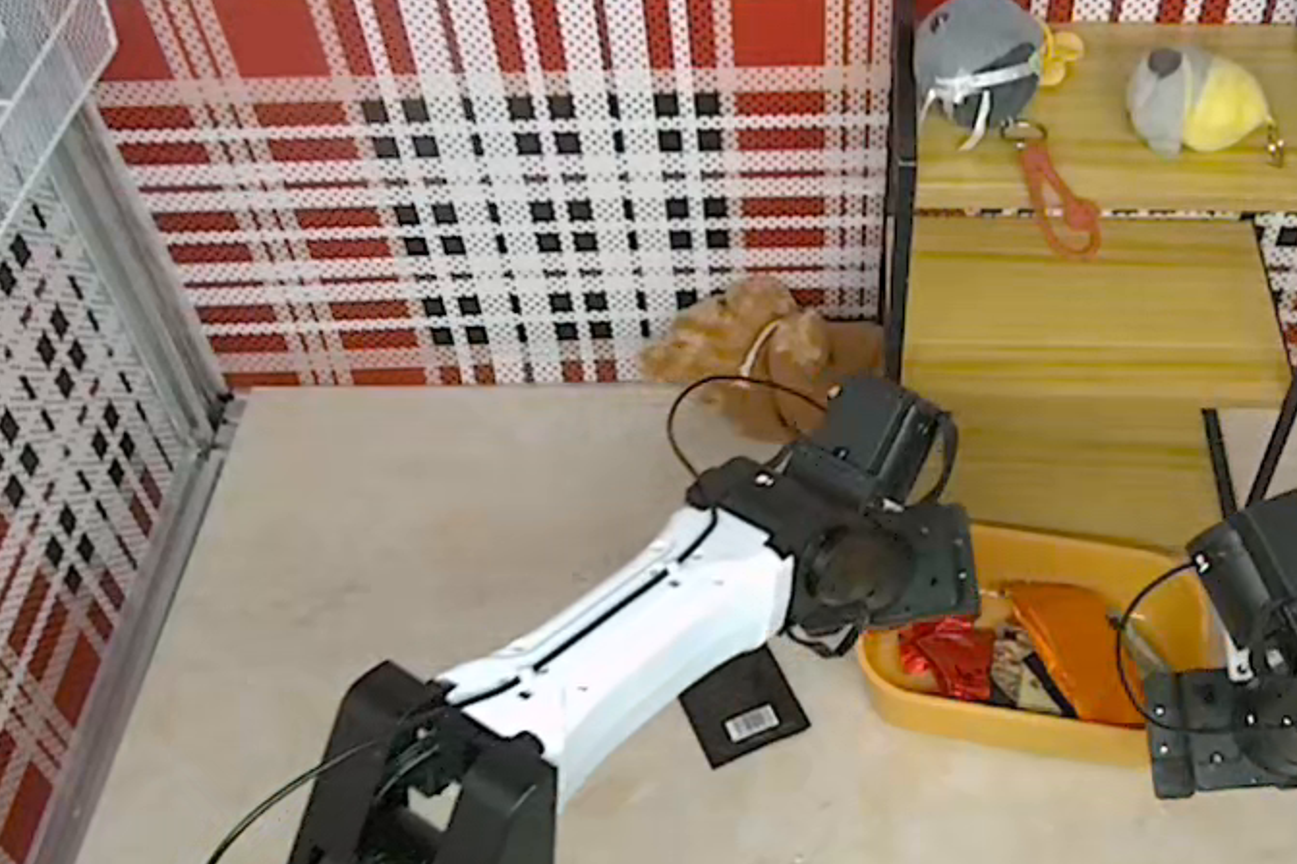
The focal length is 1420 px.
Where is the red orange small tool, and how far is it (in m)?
(1069, 223), 0.862 m
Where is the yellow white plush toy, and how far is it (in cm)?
(1181, 101), 86.6 cm
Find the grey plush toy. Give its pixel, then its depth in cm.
(977, 51), 87.0 cm
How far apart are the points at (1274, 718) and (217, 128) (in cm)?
88.1
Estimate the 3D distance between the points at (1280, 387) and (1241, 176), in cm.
17.3
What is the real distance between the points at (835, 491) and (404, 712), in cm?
27.6
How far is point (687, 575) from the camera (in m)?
0.637
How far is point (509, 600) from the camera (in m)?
1.110
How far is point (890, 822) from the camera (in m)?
0.980
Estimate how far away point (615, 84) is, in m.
1.061
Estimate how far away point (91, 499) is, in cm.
112.1
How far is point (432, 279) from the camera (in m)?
1.211
